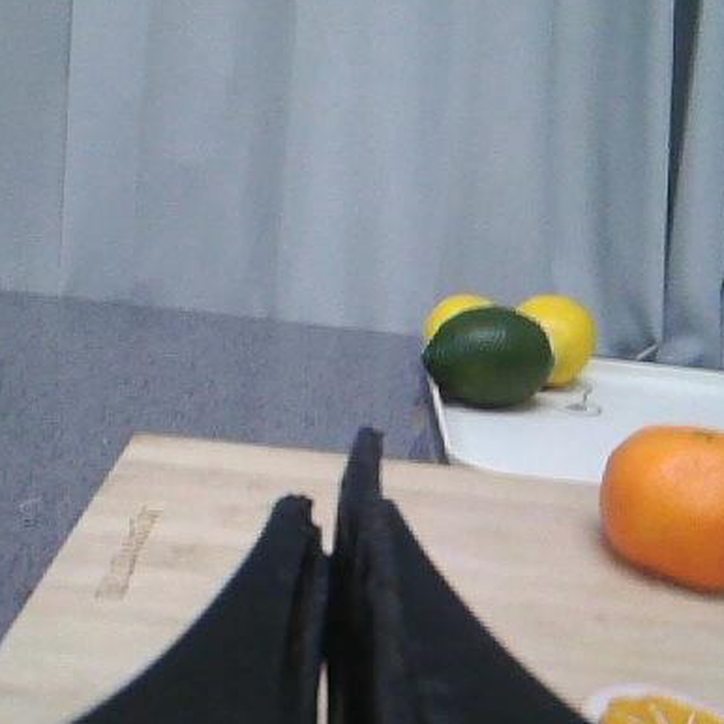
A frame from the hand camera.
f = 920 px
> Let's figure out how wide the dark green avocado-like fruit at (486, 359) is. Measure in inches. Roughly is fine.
3 in
